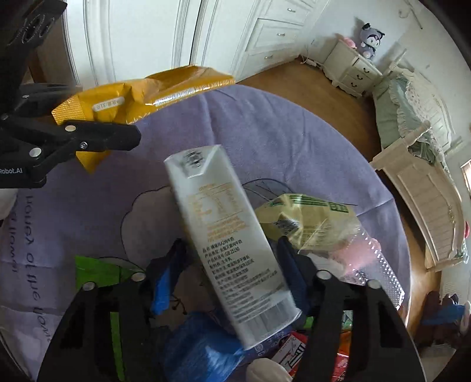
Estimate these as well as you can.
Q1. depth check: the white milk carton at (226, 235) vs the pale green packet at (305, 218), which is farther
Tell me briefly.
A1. That's the pale green packet.

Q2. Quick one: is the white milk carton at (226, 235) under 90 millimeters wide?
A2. yes

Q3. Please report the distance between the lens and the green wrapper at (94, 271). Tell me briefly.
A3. Around 92 millimeters.

